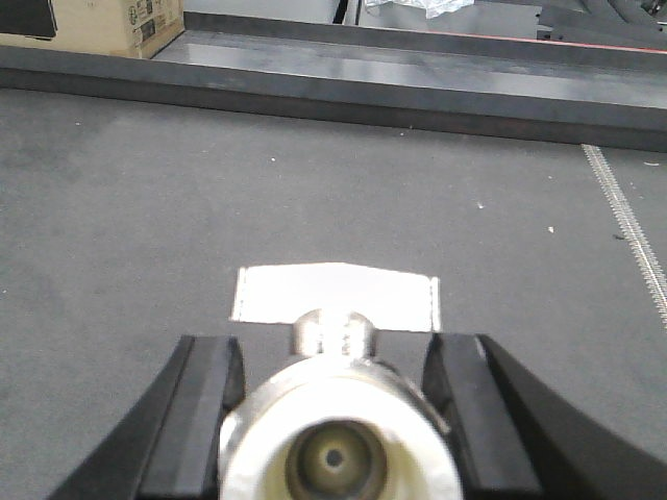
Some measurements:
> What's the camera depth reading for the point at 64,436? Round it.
Approximately 46 cm.
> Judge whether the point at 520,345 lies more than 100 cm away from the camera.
No
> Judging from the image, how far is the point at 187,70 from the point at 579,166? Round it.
approx 63 cm
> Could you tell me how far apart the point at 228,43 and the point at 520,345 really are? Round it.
About 80 cm, straight-line.
